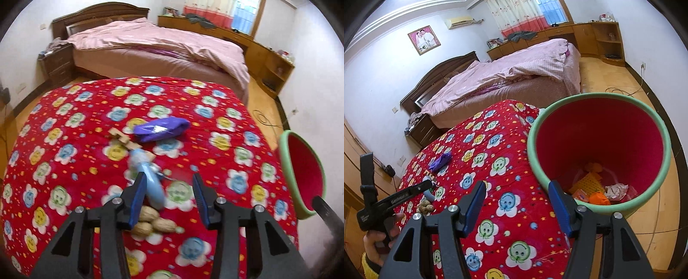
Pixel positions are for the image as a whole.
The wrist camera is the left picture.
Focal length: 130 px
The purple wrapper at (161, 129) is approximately 3.1 cm in width.
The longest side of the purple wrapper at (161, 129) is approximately 7.9 cm.
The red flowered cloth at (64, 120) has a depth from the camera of 19.0 cm.
